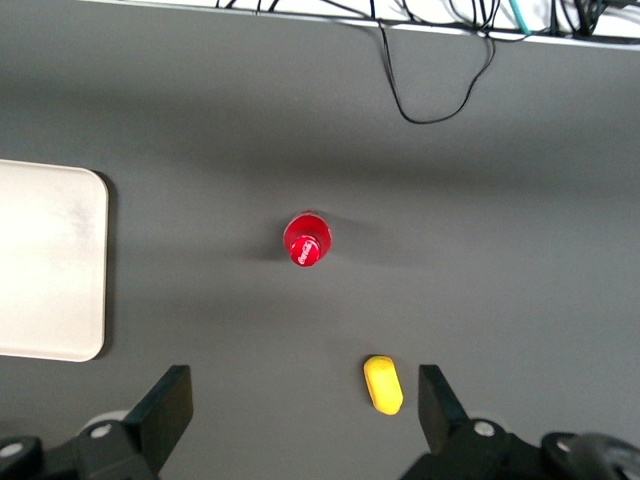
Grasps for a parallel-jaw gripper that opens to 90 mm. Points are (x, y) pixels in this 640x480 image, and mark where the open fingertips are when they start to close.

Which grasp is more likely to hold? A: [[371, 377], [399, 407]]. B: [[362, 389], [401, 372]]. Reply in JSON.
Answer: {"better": "B", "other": "finger_hits_object"}

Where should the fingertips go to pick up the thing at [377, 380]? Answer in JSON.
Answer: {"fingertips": [[361, 387], [403, 375]]}

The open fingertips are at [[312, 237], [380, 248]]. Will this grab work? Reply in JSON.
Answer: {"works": false, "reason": "finger_hits_object"}

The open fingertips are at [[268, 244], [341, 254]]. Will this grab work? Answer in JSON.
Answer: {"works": true}

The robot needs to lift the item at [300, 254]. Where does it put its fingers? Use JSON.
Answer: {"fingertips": [[280, 216], [335, 269]]}

